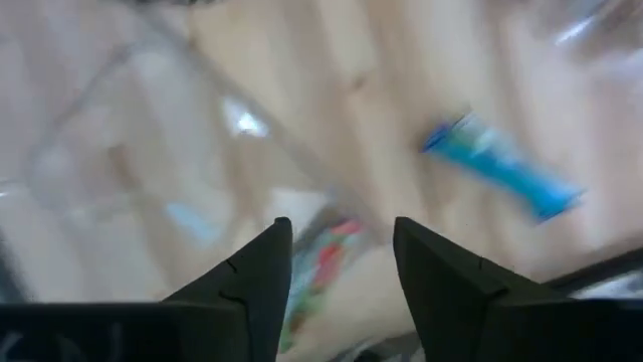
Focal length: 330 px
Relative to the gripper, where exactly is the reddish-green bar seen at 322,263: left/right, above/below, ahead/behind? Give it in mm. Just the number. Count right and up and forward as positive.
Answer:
(-9, -98, 123)
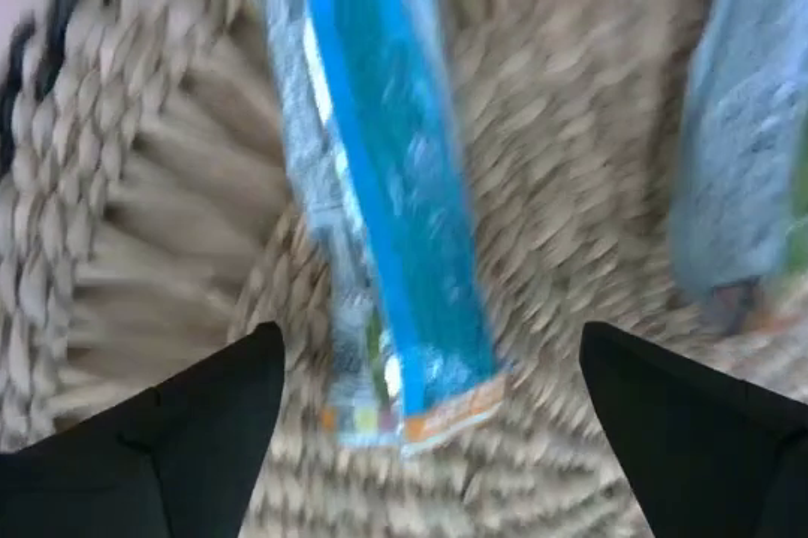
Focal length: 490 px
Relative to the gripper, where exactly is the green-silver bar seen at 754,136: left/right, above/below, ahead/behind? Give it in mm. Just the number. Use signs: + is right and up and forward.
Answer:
(72, 45, 20)
